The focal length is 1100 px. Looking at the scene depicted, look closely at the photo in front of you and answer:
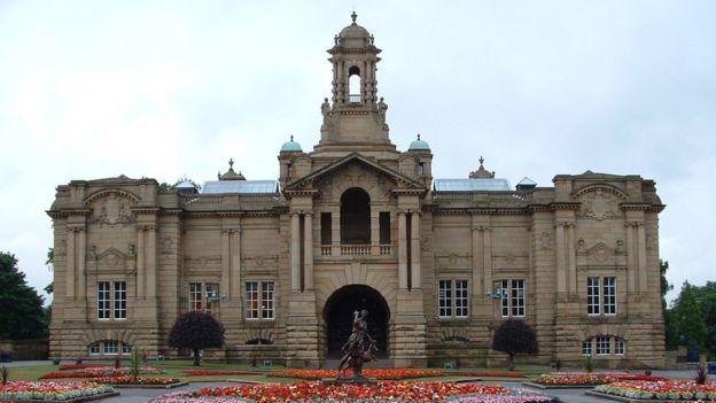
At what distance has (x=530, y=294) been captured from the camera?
77.9 meters

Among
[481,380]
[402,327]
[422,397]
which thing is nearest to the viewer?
[422,397]

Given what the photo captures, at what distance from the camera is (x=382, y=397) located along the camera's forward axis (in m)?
40.8

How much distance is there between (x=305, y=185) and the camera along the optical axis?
73.4 m

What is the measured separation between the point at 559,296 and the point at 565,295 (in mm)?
402

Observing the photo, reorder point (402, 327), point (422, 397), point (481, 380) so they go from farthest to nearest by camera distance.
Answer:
point (402, 327), point (481, 380), point (422, 397)

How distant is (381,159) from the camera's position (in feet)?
255

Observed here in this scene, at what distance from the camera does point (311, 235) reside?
73188 mm

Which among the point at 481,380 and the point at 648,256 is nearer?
the point at 481,380

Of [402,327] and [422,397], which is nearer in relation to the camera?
[422,397]

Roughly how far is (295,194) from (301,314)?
792 centimetres

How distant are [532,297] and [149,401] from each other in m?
41.2

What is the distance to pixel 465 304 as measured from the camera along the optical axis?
257 ft

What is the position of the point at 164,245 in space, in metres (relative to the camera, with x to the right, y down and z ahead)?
(-13.57, 3.06, 77.38)

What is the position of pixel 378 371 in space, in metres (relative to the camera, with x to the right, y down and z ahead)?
(1.05, 8.91, 57.84)

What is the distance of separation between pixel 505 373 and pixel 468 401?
2114 cm

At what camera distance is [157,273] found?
76938mm

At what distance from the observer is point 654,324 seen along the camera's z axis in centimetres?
7619

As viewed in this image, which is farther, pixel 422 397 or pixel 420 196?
pixel 420 196

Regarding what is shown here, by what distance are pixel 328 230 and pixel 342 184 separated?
4351 millimetres

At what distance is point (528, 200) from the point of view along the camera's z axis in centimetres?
7869

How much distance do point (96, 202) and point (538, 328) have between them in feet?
105

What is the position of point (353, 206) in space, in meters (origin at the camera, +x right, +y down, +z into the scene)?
(-0.29, 0.33, 79.88)
